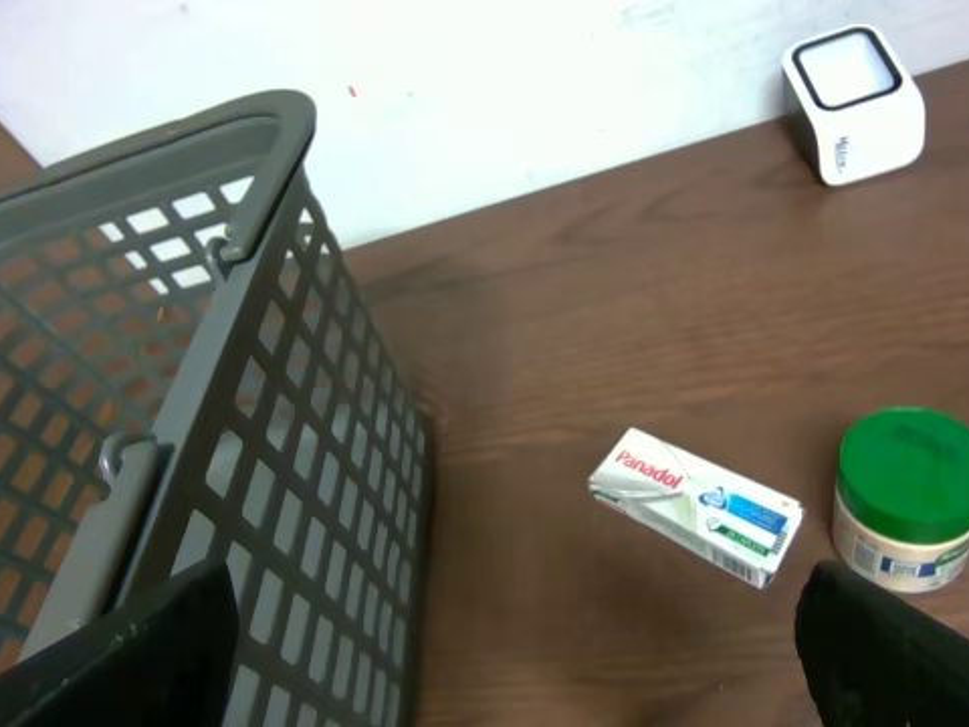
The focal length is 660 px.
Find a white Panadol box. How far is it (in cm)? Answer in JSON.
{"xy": [695, 501], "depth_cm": 39.1}
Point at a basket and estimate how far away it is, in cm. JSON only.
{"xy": [105, 366], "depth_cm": 46.1}
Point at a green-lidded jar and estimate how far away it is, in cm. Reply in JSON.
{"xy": [913, 475], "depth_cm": 30.7}
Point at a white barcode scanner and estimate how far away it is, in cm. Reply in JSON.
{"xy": [856, 108], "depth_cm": 54.0}
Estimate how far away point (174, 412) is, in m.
0.207
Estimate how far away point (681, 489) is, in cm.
40.1
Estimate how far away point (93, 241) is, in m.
0.418
